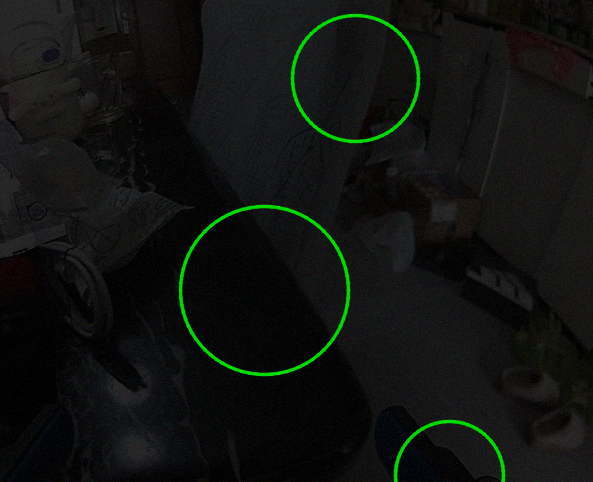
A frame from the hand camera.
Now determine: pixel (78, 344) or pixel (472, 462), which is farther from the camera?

pixel (472, 462)

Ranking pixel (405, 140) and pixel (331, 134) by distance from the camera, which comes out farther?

pixel (405, 140)

